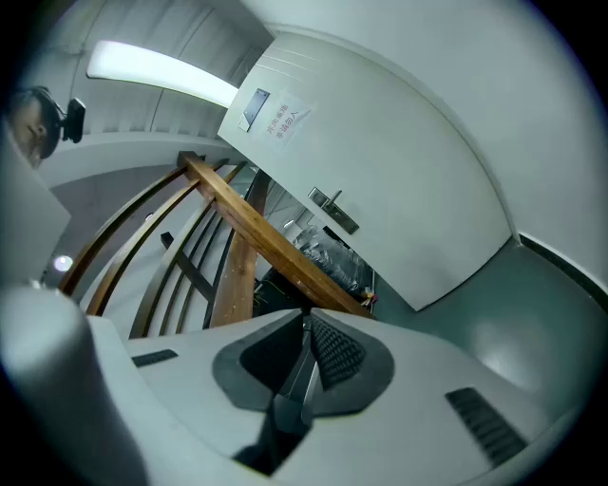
The surface at [226, 228] and the lock plate seen at [334, 210]: which of them is farther from the lens?
A) the surface at [226, 228]
B) the lock plate seen at [334, 210]
A) the surface at [226, 228]
What distance is the surface at [397, 135] from the camera at?
A) 531 mm
B) 1144 mm
A) 531 mm
Distance between the surface at [307, 276] and the surface at [396, 192] please
A) 324 mm
B) 484 mm
C) 722 mm
C) 722 mm
Depth of the surface at [307, 276] from the viewer?
A) 924 mm
B) 604 mm
A) 924 mm
